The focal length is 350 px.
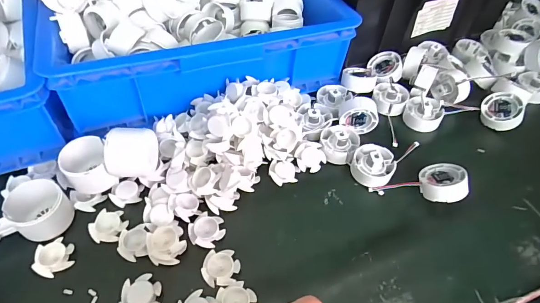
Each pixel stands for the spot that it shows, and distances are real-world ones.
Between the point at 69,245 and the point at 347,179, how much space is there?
0.346m

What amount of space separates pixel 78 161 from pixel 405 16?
1.681 ft

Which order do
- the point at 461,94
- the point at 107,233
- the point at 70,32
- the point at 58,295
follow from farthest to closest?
the point at 461,94
the point at 70,32
the point at 107,233
the point at 58,295

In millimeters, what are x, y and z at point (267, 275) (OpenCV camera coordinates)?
(-3, 135, 385)

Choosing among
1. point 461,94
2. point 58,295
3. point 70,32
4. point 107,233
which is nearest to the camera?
point 58,295

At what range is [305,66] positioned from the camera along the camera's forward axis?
0.531 m

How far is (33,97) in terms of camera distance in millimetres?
402

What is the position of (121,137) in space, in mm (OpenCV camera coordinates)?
(-171, -16, 406)

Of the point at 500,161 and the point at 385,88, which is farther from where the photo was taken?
the point at 385,88

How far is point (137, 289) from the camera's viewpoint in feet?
1.208

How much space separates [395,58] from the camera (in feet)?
1.879

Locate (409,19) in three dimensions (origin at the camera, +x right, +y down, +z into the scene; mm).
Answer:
(222, -210, 565)

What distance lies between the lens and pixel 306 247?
0.411 meters

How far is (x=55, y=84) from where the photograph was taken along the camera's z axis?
407 mm

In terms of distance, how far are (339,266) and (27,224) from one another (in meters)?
0.346

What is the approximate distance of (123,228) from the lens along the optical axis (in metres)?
0.414

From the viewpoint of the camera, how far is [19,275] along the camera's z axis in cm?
37.9

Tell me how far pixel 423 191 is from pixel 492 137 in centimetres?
17.4

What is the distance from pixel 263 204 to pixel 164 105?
0.195 metres

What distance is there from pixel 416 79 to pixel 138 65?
0.400 metres

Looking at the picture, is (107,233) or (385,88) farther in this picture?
(385,88)

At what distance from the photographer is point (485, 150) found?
511mm
